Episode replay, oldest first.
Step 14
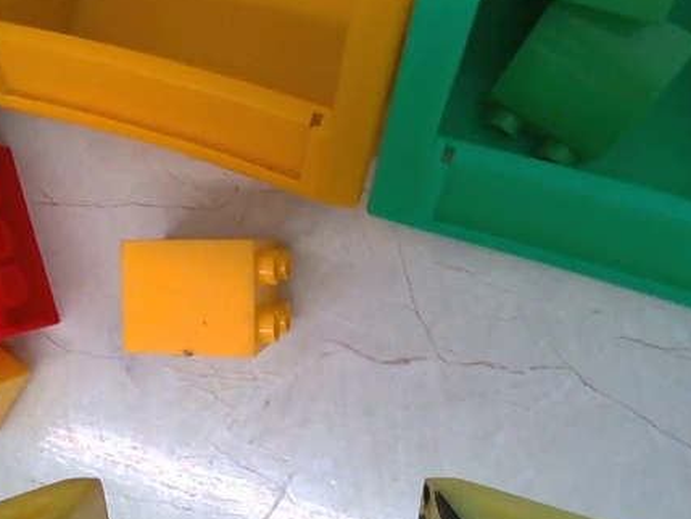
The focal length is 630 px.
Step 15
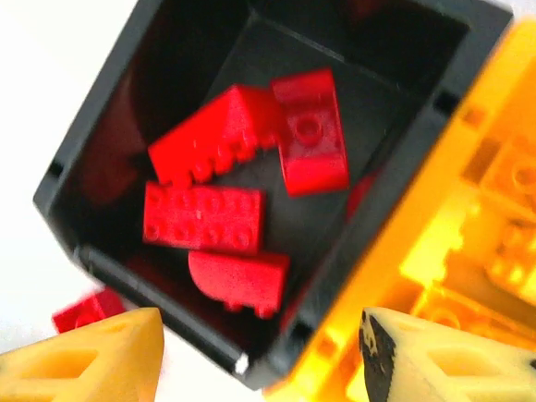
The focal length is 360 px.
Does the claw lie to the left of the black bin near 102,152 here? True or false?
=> False
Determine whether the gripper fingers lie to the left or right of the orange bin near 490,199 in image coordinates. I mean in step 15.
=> Left
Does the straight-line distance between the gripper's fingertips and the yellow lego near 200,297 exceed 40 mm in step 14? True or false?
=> True
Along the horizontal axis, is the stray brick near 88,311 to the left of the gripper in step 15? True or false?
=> True
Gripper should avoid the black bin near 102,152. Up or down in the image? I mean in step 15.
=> Down
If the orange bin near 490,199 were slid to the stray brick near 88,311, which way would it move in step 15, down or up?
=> Down
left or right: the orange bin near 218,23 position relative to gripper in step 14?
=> Left
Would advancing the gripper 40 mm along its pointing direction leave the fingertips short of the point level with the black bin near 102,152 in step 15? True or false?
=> True
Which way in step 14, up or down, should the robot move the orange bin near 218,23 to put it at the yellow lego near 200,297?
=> Down
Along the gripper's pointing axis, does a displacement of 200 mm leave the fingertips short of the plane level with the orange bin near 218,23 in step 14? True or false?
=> False
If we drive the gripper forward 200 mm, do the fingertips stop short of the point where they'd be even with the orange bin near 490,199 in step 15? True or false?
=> False
